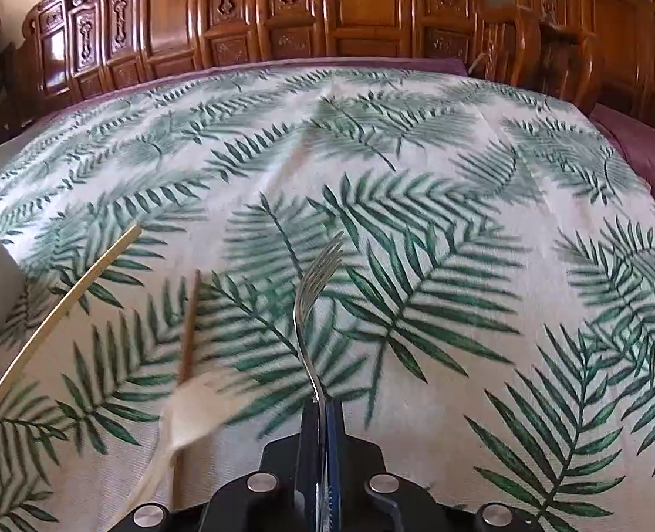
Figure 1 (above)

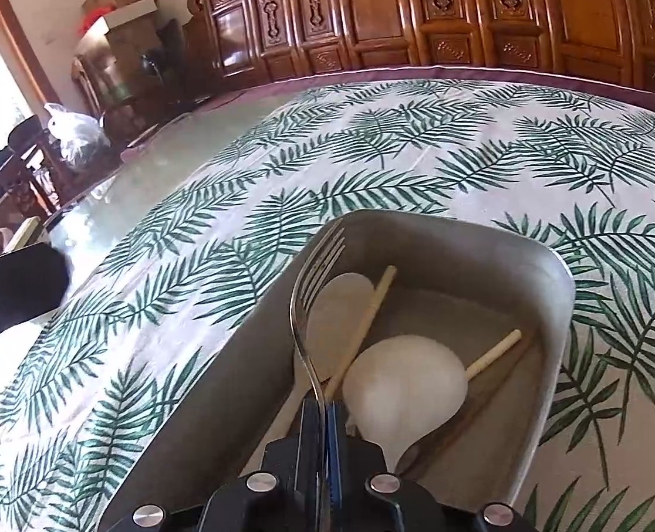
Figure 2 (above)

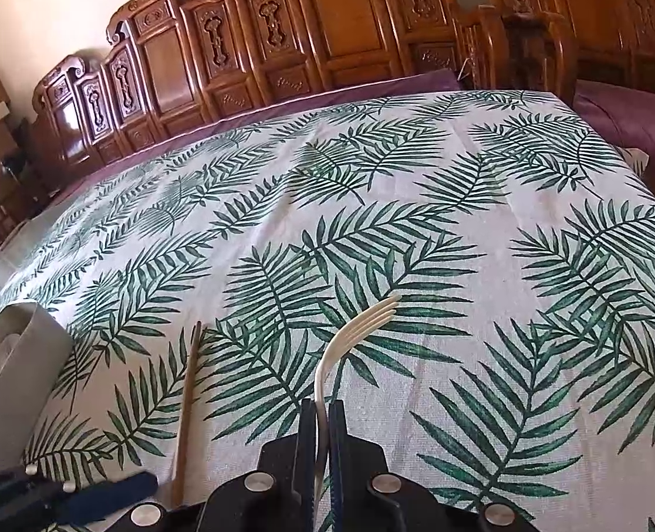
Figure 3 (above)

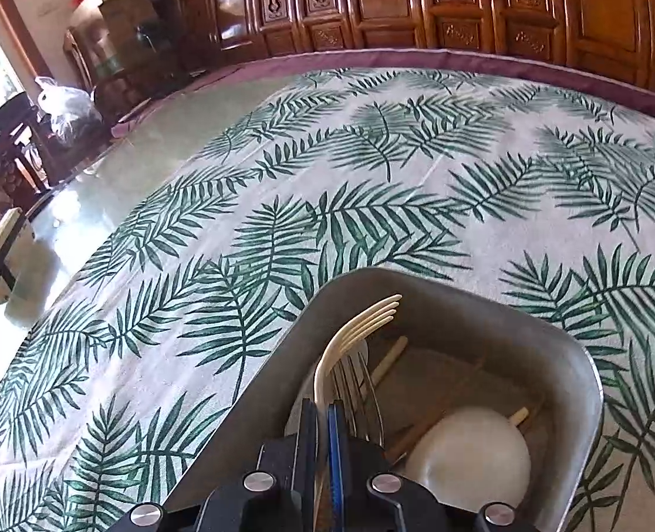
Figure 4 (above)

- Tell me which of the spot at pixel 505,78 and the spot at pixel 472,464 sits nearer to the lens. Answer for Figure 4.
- the spot at pixel 472,464
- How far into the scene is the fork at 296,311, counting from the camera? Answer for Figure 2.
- 164 mm
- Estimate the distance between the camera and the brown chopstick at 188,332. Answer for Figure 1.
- 165 mm
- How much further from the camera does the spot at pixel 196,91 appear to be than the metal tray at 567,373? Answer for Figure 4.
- 633 mm
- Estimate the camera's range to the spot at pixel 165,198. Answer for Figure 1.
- 257 mm
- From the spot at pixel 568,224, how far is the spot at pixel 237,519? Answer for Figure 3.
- 267 mm
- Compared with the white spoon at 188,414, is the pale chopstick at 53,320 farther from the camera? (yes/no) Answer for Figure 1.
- yes
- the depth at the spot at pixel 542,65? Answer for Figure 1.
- 468 mm
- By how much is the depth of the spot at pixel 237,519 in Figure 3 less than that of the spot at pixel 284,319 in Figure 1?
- 109 mm
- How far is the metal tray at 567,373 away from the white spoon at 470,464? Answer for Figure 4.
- 51 mm
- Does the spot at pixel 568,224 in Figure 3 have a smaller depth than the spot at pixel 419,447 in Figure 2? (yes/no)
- no
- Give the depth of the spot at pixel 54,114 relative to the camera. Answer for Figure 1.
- 1201 mm
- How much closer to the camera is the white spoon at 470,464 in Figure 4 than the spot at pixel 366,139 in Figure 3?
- 291 mm
